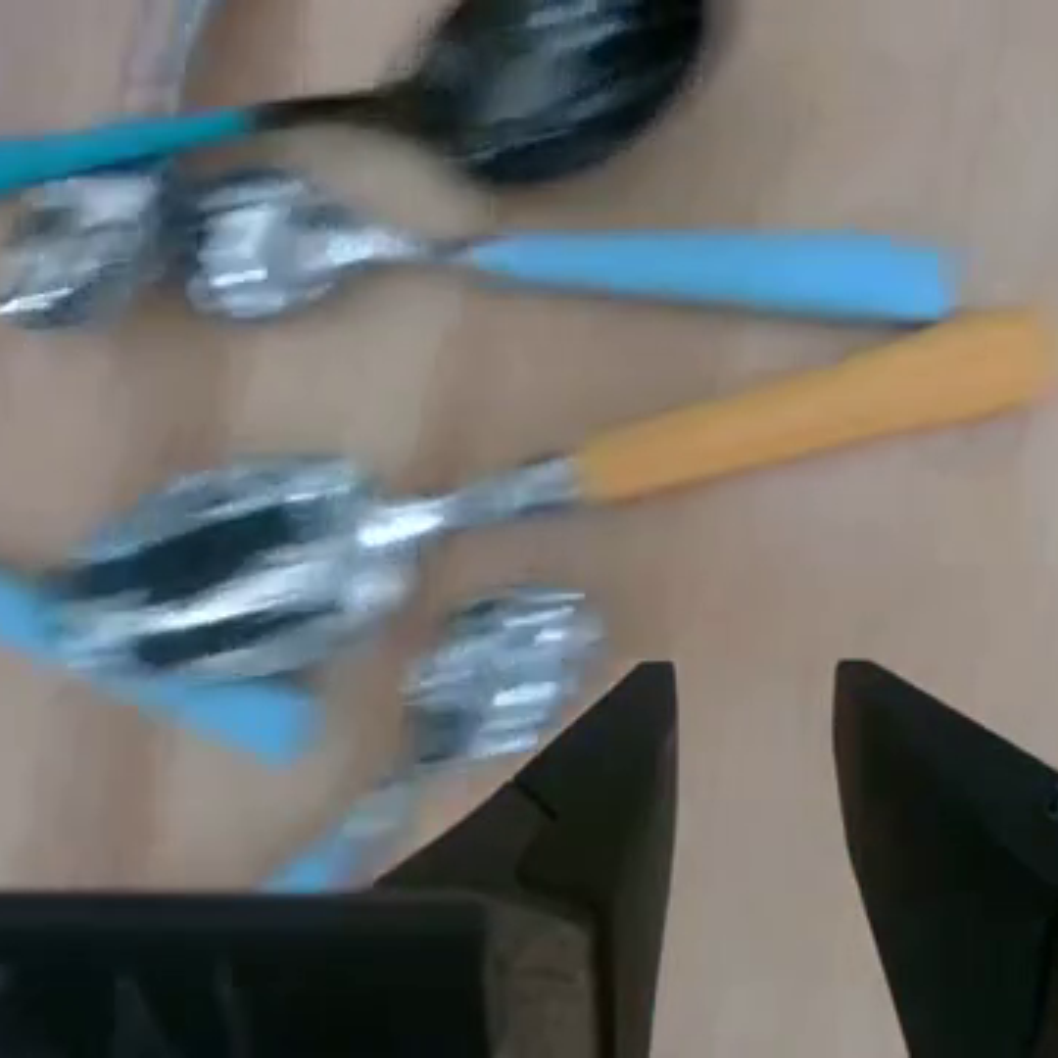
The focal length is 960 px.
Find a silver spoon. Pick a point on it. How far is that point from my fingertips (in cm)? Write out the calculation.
Where the fingertips would meet: pixel (755, 695), depth ≈ 10.9 cm
Silver spoon: pixel (286, 245), depth ≈ 18.0 cm
Forward = object depth − fingertip depth = 18.0 − 10.9 = 7.1 cm
Right of the fingertips ≈ -8.2 cm
Down from the fingertips ≈ -7.3 cm
Distance = √(forward² + right² + down²) = √(7.1² + (-8.2)² + (-7.3)²) = 13.1 cm
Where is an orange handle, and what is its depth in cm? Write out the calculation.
Location: (971, 368)
Edge pixels: (579, 482), (1053, 343)
Apparent size = √((1053 − 579)² + (482 − 343)²) = 494 px
Actual size ≈ 9.4 cm
Distance = focal length × actual size / apparent size = 960 × 9.4 / 494 = 18.3 cm
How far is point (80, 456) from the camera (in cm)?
18.7
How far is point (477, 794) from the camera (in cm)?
19.2
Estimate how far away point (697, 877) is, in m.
0.194
